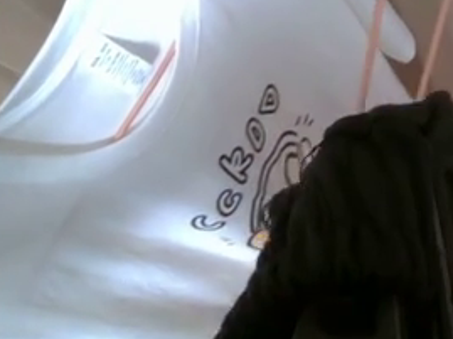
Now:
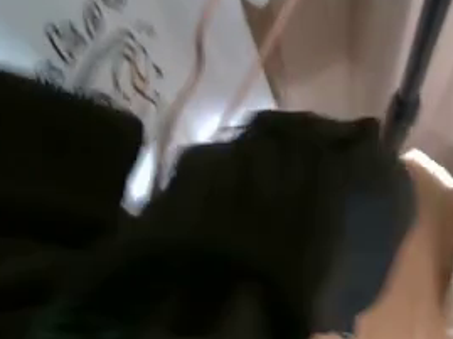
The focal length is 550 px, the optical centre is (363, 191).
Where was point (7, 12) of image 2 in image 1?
[185, 161]
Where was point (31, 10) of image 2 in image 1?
[204, 151]
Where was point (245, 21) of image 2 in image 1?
[395, 78]
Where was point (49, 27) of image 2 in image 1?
[222, 159]
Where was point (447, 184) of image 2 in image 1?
out of view
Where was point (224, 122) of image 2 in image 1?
hidden
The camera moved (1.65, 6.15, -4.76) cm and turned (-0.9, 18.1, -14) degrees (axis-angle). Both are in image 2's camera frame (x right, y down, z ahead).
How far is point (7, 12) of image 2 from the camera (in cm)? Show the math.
Same point in image 1: (185, 161)
Lens distortion: too large to triangulate
Estimated depth ≈ 44.5 cm
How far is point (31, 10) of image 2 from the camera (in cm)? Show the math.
Same point in image 1: (204, 151)
Lens distortion: too large to triangulate
Estimated depth ≈ 46.2 cm
